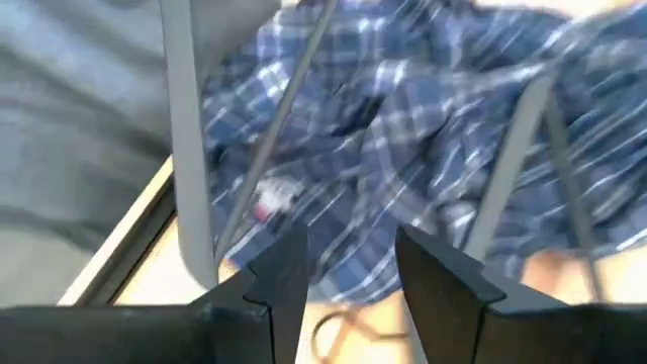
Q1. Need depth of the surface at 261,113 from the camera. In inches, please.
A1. 12.7 in

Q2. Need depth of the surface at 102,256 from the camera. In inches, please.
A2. 11.6 in

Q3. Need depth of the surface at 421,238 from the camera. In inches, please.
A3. 3.6 in

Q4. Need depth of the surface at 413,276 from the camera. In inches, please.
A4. 3.5 in

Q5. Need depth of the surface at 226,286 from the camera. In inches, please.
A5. 2.5 in

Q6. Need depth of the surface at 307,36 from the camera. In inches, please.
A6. 13.3 in

